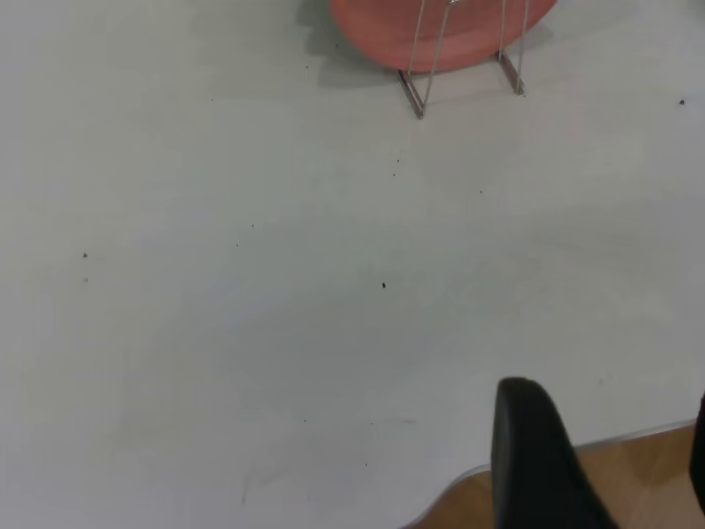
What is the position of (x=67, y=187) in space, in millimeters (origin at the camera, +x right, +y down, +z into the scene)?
(-222, -64, 517)

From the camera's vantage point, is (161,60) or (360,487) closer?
(360,487)

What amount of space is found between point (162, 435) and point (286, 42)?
0.338 meters

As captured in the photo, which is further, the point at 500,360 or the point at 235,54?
the point at 235,54

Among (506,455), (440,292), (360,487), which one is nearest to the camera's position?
(506,455)

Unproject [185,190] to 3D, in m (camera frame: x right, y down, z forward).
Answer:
(-0.132, -0.063, 0.513)

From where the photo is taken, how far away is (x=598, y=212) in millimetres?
496

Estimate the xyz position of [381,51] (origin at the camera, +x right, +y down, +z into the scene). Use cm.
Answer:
(1.7, -17.2, 52.6)

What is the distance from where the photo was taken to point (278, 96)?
0.551 meters

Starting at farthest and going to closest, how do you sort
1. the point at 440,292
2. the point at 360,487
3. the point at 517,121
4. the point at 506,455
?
1. the point at 517,121
2. the point at 440,292
3. the point at 360,487
4. the point at 506,455

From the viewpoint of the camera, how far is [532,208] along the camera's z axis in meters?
0.499

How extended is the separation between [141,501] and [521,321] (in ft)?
0.883

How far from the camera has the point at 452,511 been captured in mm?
409

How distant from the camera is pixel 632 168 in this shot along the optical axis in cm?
51.2

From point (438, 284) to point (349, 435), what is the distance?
12.2 cm

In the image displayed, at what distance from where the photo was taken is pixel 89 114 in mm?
547

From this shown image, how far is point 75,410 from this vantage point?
44.1cm

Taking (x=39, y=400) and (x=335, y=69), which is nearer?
(x=39, y=400)

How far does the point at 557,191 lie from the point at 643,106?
109 millimetres

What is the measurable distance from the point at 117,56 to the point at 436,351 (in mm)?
367

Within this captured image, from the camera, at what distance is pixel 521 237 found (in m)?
0.488

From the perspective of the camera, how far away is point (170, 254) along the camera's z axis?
1.606ft

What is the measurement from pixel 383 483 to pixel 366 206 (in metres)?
0.199
